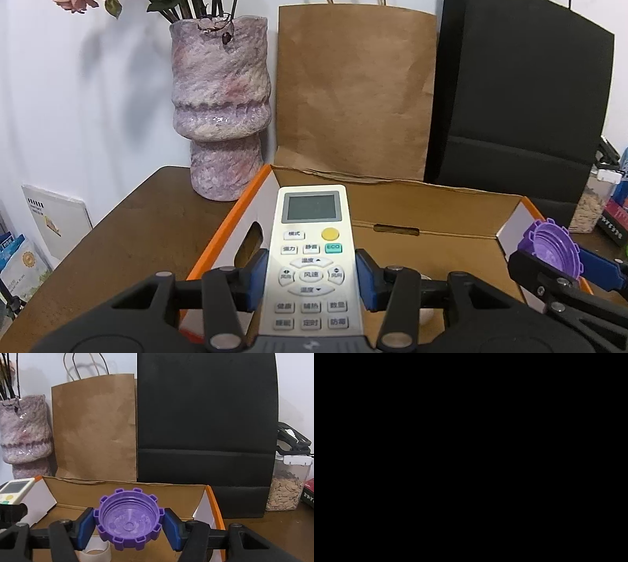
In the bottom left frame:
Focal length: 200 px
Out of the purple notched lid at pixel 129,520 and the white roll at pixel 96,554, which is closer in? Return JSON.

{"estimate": "purple notched lid"}

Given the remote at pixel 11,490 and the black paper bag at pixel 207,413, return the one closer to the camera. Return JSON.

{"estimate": "remote"}

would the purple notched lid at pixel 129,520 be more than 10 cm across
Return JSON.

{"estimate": false}

